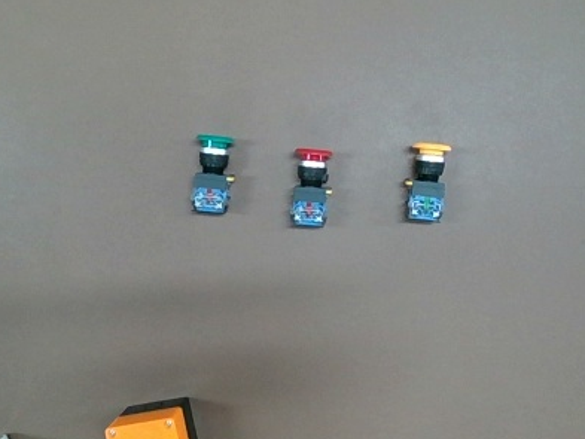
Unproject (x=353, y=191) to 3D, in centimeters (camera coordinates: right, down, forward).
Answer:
(6.5, -2.9, 60.7)

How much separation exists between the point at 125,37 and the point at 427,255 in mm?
386

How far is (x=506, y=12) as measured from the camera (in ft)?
1.920

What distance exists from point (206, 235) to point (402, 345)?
0.795 ft

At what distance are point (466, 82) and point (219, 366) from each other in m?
0.399

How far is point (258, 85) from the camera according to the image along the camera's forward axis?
23.92 inches

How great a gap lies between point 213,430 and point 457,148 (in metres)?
0.405

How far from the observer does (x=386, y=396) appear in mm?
616

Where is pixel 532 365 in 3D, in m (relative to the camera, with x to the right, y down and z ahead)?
(0.261, 0.158, 0.603)

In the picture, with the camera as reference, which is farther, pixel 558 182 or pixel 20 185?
pixel 20 185

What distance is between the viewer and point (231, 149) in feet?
2.013

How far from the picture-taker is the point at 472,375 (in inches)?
23.96

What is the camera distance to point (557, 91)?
1.923 feet

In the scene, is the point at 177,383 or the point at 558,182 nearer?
the point at 558,182

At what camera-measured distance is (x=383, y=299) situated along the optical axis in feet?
2.004

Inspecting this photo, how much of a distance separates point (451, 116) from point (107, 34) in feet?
1.194

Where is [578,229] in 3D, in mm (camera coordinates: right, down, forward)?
(302, 11, 592)

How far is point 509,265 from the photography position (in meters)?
0.599

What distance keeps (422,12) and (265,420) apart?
1.516 ft

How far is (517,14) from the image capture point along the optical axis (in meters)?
0.585

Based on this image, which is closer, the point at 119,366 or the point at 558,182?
the point at 558,182
